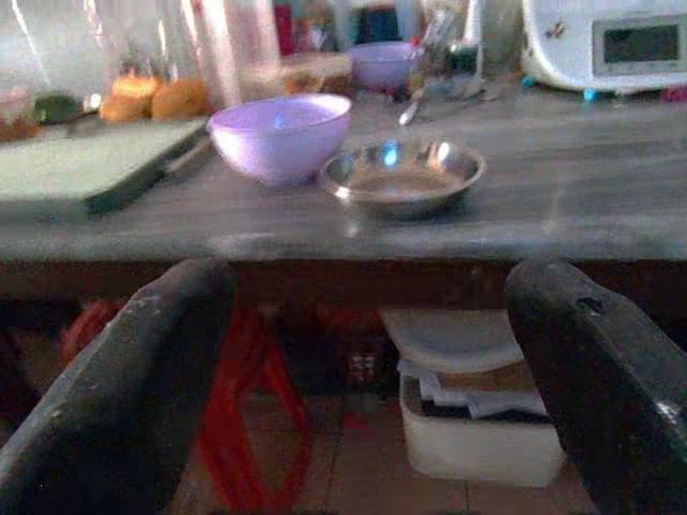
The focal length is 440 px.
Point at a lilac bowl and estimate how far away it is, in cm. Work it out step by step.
Position in the image: (282, 142)
Edges: (217, 149), (346, 134)
Size in the image = sqrt((346 - 217)**2 + (149 - 134)**2) = 130 px
Physical size ~ 12.0 cm
Distance from the camera = focal length * physical size / size in the image = 440 * 12.0 / 130 = 40.6 cm
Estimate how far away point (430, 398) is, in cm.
78.1
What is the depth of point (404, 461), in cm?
92.5
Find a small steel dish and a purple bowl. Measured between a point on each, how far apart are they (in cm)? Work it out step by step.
Small steel dish: at (394, 179), depth ~ 38.9 cm
Purple bowl: at (390, 63), depth ~ 71.0 cm
Gap in the image plane ~ 24.8 cm
Depth gap = 71.0 - 38.9 = 32.1 cm
Distance = sqrt(gap in the image plane**2 + depth gap**2) = sqrt(24.8**2 + 32.1**2) = 40.6 cm
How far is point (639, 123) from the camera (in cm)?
50.6
